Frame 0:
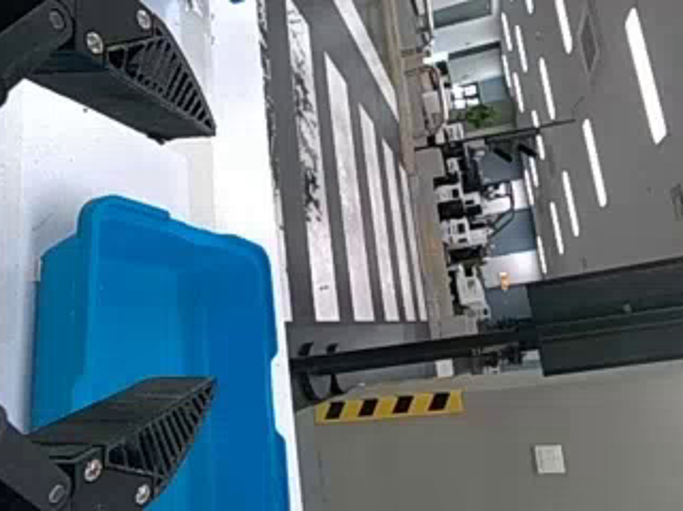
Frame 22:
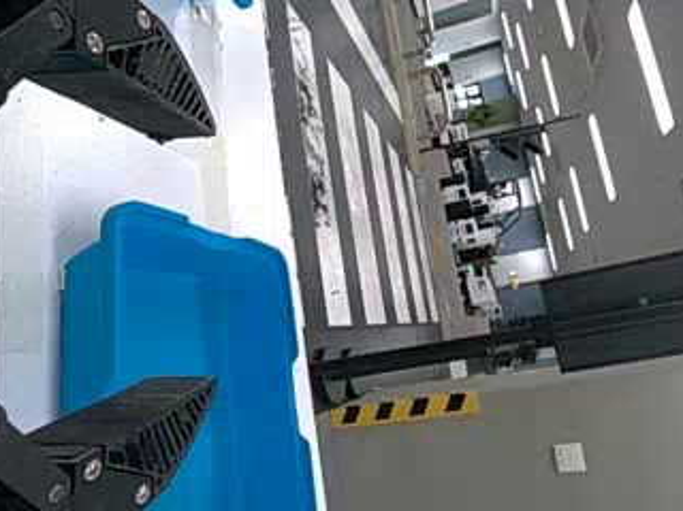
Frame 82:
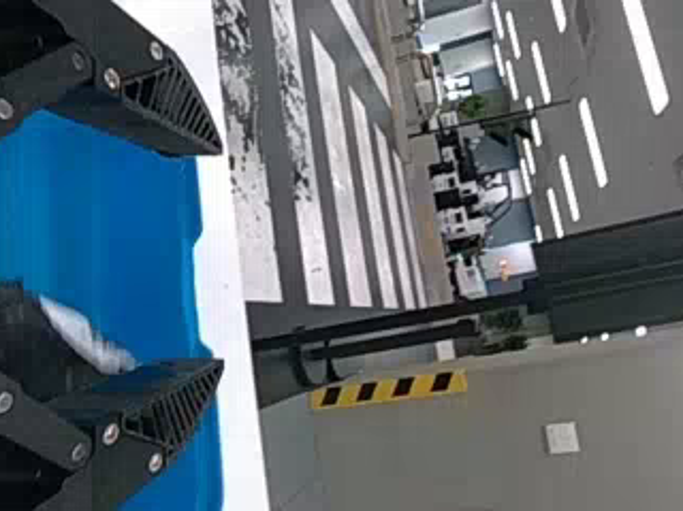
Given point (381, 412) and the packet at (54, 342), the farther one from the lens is point (381, 412).
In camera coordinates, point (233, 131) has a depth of 2.2 metres.
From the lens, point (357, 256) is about 3.7 metres away.
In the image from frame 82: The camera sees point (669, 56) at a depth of 3.5 metres.
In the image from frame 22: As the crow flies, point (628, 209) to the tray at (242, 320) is 6.1 metres.
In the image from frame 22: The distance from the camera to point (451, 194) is 9.0 metres.
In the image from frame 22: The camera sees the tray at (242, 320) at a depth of 0.5 metres.
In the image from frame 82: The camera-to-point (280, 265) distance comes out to 2.4 metres.
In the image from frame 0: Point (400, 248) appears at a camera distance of 5.6 metres.
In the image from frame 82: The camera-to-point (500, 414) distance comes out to 2.1 metres.
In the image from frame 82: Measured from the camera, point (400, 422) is 2.2 metres away.
